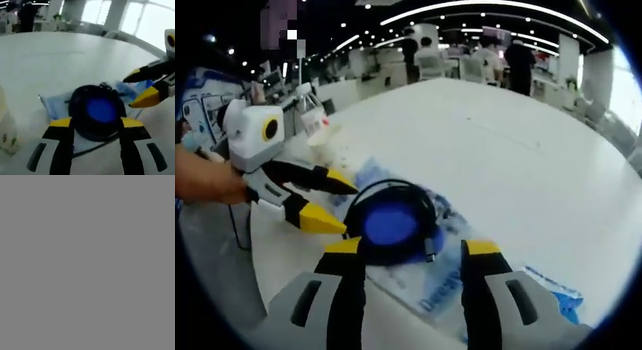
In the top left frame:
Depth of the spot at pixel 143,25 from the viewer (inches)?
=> 67.2 in.
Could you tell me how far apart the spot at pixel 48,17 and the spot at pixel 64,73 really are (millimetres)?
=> It comes to 5717 mm.
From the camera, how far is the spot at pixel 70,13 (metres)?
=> The spot at pixel 70,13 sits about 4.167 m away.
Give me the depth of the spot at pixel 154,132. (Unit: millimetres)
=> Looks like 151 mm.
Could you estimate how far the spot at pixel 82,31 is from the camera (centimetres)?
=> Looks like 232.1 cm.
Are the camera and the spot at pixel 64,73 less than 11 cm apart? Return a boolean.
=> False
